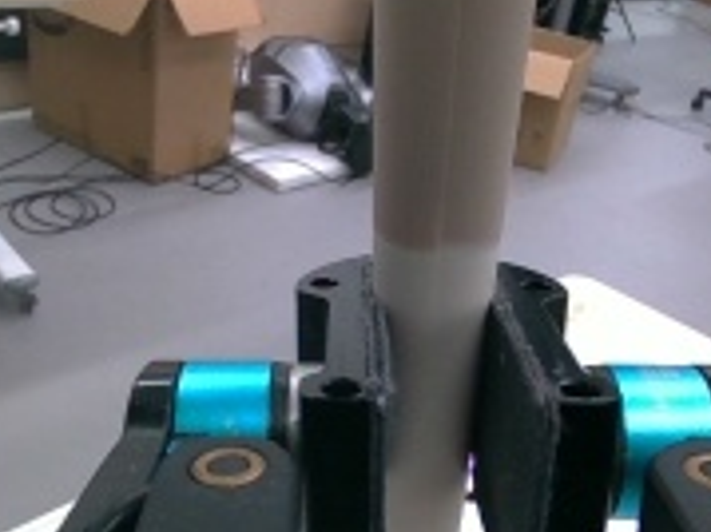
Q1. depth of the pale shaft seen at (434, 117)
Measure in m. Number only.
A1. 0.09

Q2. How far back from the lens is the surface at (681, 117)? Measure in m. Number only.
A2. 3.56

Q3. Can you tell if the surface at (554, 502) is closer to the camera than the surface at (144, 129)? Write 1 for yes and 0 for no.
A3. 1

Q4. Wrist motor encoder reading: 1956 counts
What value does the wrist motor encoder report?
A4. The wrist motor encoder reports 1956 counts.

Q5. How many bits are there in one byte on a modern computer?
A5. Eight bits

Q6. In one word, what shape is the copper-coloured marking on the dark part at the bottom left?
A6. Ring

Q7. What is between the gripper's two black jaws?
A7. A pale, upright cylinder is between the jaws.

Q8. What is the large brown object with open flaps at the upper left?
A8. It is an open cardboard box.

Q9. Can you tell how far the surface at (534, 89) is from the camera? Measure in m. Number only.
A9. 2.62

